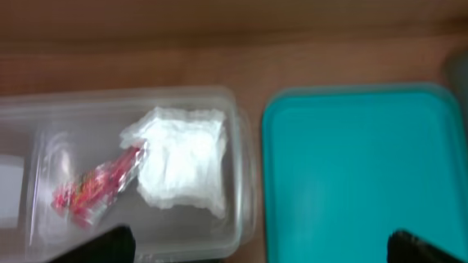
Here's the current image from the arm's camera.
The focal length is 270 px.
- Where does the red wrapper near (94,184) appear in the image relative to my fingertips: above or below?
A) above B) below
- A
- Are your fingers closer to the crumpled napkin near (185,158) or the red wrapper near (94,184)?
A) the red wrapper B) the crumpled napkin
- B
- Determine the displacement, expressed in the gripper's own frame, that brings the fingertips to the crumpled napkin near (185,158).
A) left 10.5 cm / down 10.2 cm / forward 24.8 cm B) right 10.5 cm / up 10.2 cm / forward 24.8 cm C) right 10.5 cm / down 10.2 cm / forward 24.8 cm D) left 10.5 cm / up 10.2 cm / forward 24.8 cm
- A
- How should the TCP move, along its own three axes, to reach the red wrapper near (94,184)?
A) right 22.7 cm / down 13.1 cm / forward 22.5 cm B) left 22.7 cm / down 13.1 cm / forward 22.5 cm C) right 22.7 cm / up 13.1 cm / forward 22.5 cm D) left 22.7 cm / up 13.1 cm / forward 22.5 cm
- B
